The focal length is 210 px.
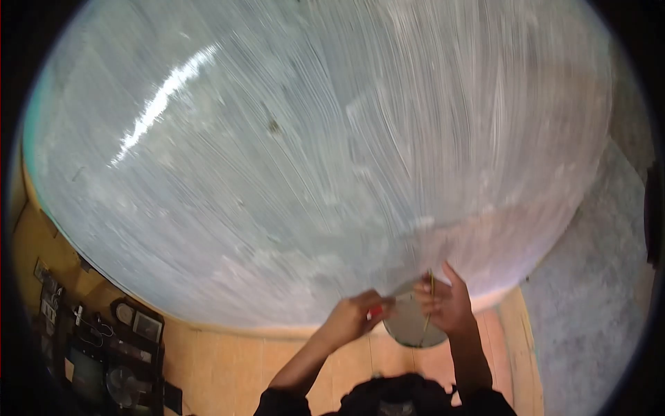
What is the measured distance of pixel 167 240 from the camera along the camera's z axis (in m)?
0.508

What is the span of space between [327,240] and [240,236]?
0.216m

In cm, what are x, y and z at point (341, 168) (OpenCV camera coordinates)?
(0.9, -7.9, 35.5)

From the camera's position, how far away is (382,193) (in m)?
0.399

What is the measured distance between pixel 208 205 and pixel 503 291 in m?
1.475

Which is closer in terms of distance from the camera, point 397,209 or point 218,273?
point 397,209

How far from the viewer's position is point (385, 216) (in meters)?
0.447

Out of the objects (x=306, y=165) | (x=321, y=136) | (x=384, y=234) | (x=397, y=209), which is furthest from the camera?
(x=384, y=234)

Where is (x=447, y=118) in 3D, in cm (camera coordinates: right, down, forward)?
(17.4, -15.2, 27.8)

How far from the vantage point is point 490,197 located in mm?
408

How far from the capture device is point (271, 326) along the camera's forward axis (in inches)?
45.37

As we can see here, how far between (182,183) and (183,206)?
8.1cm

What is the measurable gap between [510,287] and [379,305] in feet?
3.864

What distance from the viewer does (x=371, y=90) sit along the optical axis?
0.832 ft

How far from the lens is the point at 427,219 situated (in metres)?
0.458

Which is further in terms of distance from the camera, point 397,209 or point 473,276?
point 473,276

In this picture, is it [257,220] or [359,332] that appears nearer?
[359,332]

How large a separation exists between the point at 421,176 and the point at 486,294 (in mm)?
1041

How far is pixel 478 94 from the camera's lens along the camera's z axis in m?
0.239

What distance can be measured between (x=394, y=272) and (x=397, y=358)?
1122 millimetres

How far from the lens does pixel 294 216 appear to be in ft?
1.437

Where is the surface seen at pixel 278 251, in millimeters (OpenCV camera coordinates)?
(-148, 93, 531)

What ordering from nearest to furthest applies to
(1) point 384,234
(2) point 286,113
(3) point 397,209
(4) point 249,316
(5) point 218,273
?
(2) point 286,113, (3) point 397,209, (1) point 384,234, (5) point 218,273, (4) point 249,316
